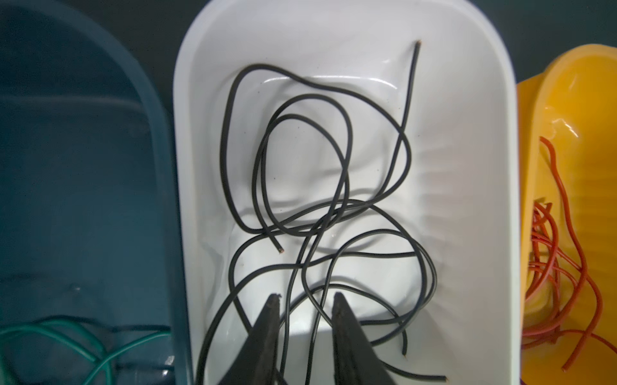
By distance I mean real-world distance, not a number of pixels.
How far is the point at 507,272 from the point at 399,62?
0.425 feet

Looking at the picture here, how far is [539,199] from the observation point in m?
0.199

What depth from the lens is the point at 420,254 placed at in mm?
159

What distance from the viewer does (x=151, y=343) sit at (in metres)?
0.141

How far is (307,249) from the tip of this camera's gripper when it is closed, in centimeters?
6.4

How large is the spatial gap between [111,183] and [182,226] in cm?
8.7

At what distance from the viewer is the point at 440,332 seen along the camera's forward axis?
15.7cm

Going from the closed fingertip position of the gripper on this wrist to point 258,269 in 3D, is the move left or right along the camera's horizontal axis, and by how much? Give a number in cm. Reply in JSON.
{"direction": "left", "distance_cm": 3.0}

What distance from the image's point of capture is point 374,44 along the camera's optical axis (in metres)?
0.128

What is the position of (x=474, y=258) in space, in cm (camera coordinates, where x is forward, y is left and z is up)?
(13.1, -10.4, -4.2)

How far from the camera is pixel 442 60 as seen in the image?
0.411 feet

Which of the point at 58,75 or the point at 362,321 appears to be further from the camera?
the point at 362,321

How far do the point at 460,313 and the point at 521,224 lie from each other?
66 mm

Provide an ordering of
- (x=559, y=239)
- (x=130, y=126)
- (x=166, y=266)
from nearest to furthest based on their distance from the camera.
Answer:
(x=166, y=266) → (x=130, y=126) → (x=559, y=239)

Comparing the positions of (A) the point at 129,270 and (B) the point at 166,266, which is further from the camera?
(A) the point at 129,270

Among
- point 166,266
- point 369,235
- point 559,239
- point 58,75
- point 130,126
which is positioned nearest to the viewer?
point 166,266

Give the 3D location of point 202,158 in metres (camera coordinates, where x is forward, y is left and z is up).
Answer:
(0.095, 0.045, 0.011)

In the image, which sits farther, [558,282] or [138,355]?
[558,282]

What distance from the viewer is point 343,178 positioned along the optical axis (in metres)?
0.152

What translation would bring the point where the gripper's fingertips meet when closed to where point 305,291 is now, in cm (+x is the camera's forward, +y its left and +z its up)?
(6.0, -0.2, -2.0)

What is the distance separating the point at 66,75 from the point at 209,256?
0.370 ft

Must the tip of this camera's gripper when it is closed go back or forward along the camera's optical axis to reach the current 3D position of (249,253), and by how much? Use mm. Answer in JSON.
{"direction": "forward", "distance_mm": 55}

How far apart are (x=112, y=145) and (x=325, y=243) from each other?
15.0 cm

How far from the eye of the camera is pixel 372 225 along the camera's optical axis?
16.5 centimetres

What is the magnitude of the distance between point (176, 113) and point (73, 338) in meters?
0.154

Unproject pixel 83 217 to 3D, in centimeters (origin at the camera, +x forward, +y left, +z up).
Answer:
(13.1, 13.5, -1.8)

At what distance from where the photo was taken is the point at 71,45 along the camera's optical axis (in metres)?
0.087
